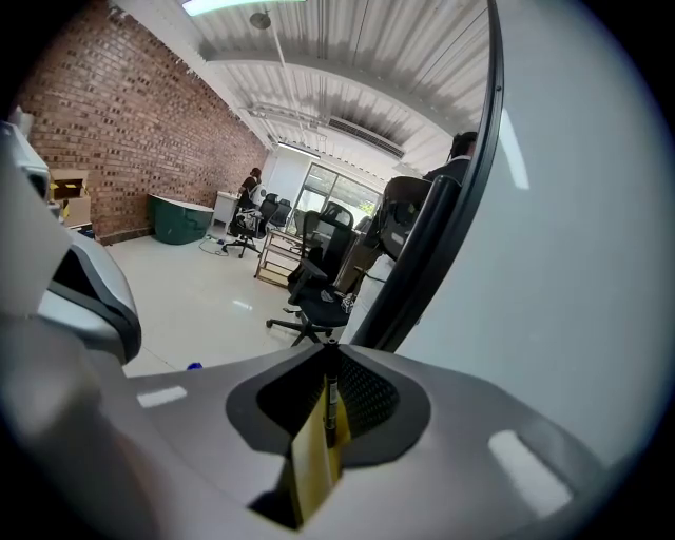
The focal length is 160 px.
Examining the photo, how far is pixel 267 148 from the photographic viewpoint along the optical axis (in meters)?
3.67

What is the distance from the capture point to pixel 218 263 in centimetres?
194.4

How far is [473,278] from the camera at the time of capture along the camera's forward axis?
0.07 metres

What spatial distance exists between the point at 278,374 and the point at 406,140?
320.4 centimetres

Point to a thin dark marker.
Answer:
(329, 406)

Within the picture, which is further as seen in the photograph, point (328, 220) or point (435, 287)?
point (328, 220)

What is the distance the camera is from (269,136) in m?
3.40

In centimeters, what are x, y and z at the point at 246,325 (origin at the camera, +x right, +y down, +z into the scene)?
(-80.0, 51.6, 127.0)

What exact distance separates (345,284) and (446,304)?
1.43m

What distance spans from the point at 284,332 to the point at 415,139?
3225 millimetres

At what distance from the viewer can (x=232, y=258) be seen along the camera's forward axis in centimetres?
223.8

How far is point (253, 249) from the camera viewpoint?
2.70m

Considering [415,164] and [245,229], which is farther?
[415,164]

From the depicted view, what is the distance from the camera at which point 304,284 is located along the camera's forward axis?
0.97 metres

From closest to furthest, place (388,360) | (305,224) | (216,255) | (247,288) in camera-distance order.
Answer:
(388,360) → (305,224) → (247,288) → (216,255)

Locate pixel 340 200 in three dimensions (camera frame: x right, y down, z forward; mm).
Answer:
(112, -1751, 3987)

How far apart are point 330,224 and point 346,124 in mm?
2080

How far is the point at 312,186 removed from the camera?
391.5cm
